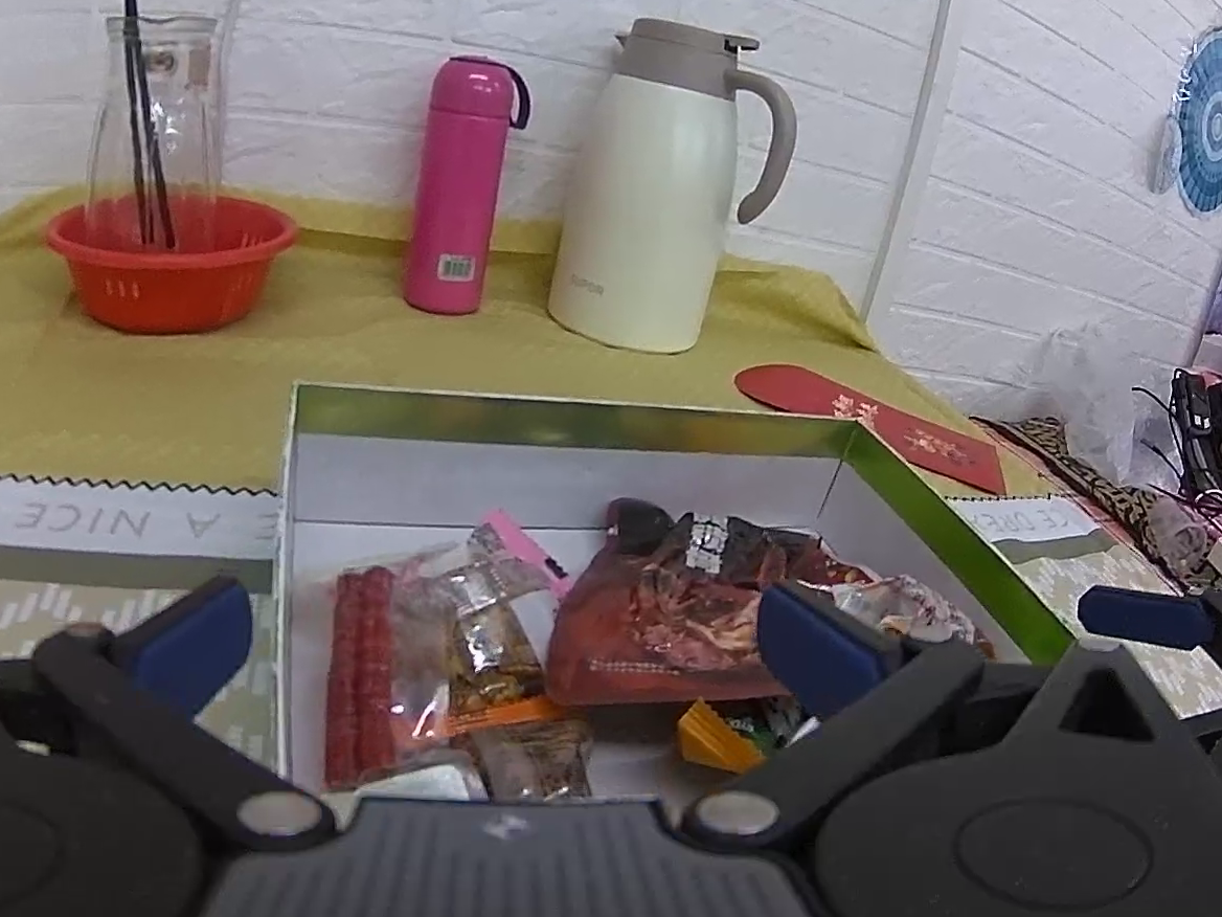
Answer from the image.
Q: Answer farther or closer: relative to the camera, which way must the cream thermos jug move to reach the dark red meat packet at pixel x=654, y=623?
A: closer
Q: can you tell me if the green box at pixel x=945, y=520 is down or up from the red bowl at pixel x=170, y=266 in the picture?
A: down
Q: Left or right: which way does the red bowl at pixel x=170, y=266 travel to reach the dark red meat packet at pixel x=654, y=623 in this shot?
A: right
